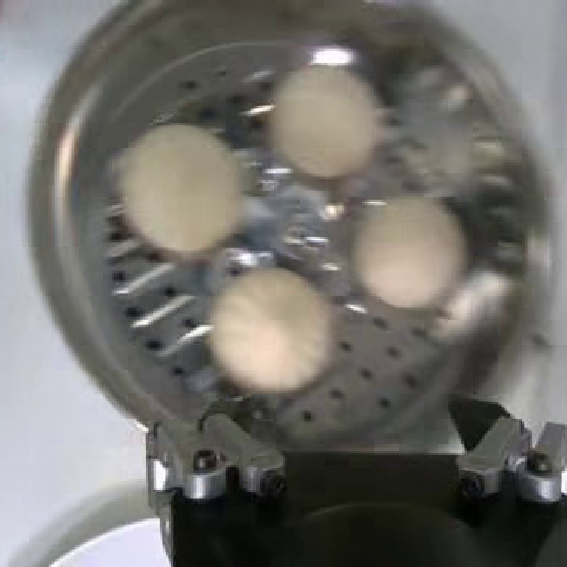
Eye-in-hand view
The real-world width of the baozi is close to 7.4 cm.
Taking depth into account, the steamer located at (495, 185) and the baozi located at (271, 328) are 17.3 cm apart.
